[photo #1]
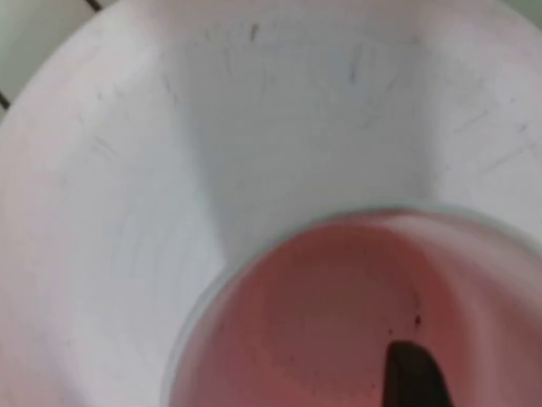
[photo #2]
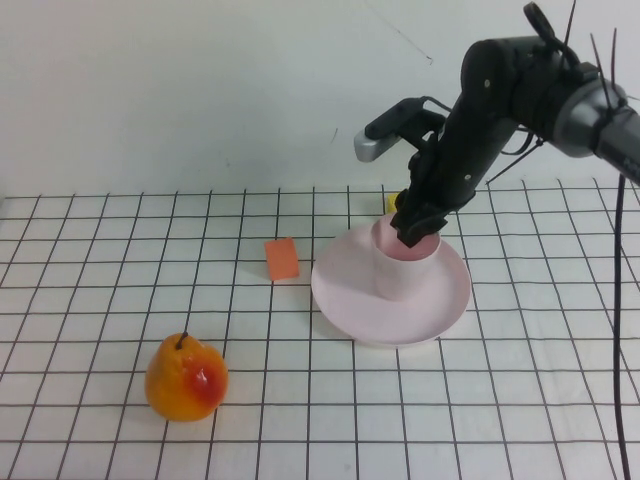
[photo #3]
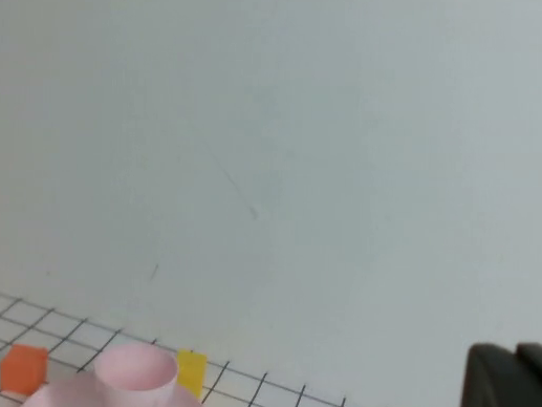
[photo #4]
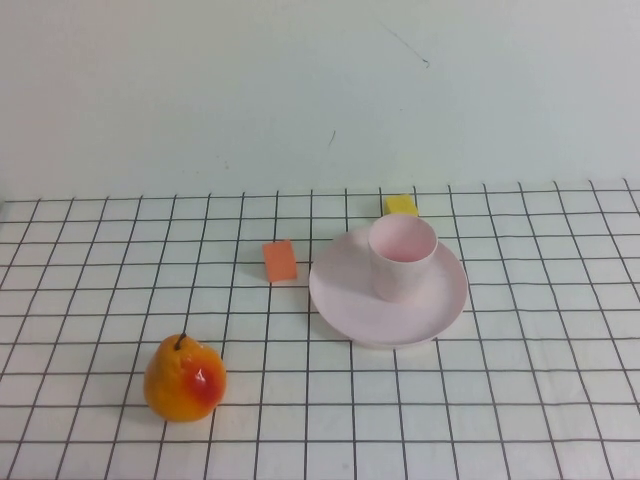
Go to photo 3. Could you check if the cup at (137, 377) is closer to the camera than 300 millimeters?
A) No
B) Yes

A) No

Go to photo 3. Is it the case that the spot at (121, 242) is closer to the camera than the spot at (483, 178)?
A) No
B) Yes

A) No

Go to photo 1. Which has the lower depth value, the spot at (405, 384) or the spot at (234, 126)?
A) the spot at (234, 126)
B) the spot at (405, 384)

B) the spot at (405, 384)

